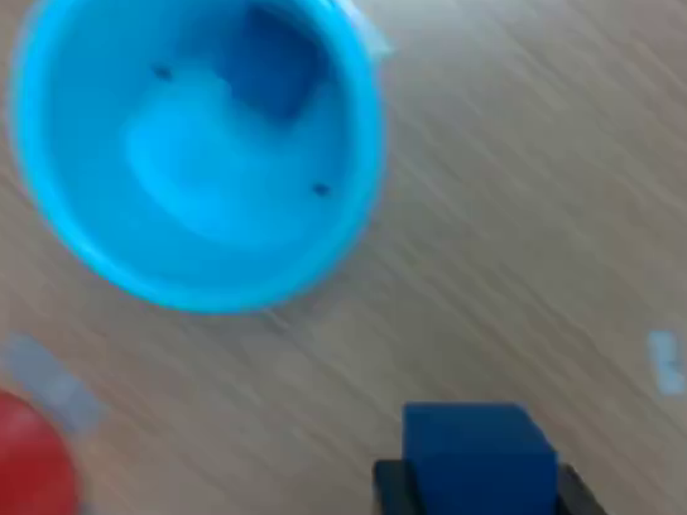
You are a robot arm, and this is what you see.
Question: Who's closer to the camera, the surface at (x=374, y=145) or the surface at (x=235, y=195)?
Answer: the surface at (x=374, y=145)

Question: how far away is the surface at (x=666, y=73) from the camera in this shot
Roughly is fine.
Answer: 27 cm

Question: Along the viewing direction, how far away is the surface at (x=568, y=444)? Roughly is fine.
Answer: 29 cm

Question: Find the distance between the surface at (x=611, y=159) and the camera. Roughly is fine.
Answer: 27 cm

Question: Under 20 cm from the camera, the surface at (x=669, y=88)? Yes or no?
Answer: no

Question: What's the range from the camera to the surface at (x=571, y=287)? Roughly is fine.
Answer: 28 cm

